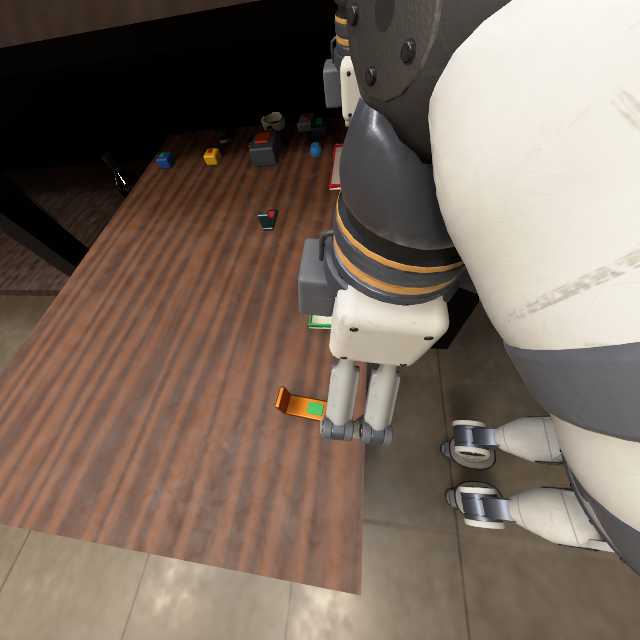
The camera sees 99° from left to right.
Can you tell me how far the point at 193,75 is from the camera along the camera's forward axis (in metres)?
1.370

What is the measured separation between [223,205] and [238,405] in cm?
67.6

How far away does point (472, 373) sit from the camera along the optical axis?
50.48 inches

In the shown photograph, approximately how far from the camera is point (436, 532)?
1.013 m

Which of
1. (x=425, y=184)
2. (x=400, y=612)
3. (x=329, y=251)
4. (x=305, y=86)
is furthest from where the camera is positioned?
(x=305, y=86)

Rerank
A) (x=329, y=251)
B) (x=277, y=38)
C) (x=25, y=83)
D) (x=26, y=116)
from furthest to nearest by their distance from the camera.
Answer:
(x=26, y=116) → (x=25, y=83) → (x=277, y=38) → (x=329, y=251)

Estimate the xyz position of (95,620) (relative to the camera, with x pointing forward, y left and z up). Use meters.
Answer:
(1.020, 0.846, -1.132)

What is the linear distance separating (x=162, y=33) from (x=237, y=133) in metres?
0.459

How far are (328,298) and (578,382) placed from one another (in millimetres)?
113

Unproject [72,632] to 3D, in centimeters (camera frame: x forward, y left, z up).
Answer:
(101.1, 92.5, -116.8)

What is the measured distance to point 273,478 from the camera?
482mm

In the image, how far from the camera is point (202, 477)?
0.499 meters

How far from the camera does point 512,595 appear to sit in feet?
2.975

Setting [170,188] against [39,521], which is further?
[170,188]

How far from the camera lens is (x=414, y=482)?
110.0 cm

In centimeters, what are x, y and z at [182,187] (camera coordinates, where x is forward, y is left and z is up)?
(99.3, 50.4, 48.6)

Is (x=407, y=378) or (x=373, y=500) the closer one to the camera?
(x=373, y=500)

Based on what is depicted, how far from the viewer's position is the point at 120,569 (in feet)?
3.569

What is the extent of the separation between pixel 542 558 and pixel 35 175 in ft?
11.261

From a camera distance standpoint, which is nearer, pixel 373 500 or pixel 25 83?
pixel 373 500

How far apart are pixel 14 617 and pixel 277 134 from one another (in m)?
2.104

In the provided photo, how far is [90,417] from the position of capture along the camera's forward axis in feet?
1.930

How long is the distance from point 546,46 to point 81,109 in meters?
2.395
